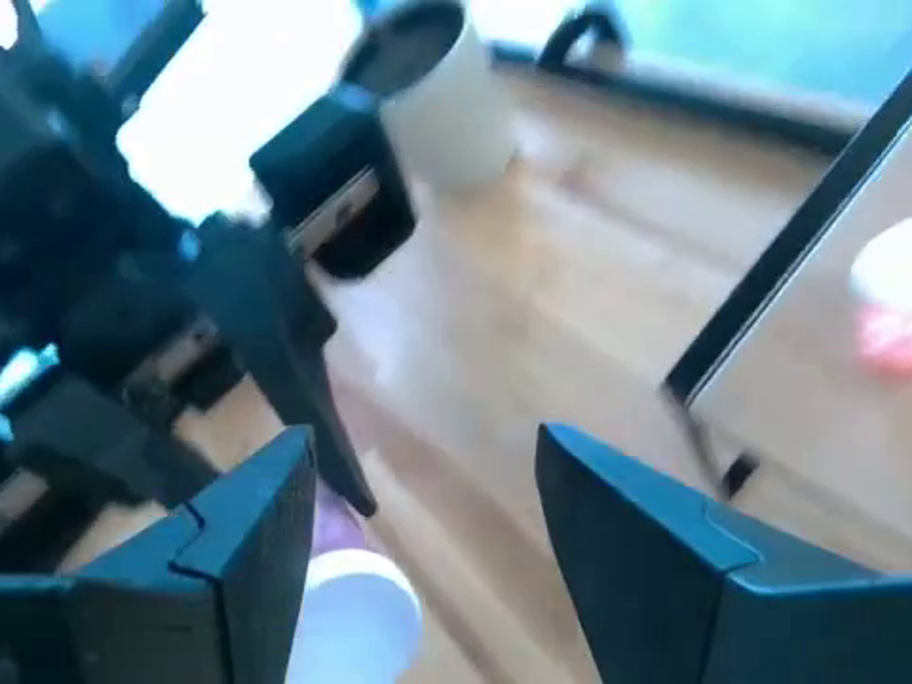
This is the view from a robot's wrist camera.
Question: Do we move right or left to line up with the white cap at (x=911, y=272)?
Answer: right

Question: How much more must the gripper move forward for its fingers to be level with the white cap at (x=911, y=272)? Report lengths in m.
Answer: 0.077 m

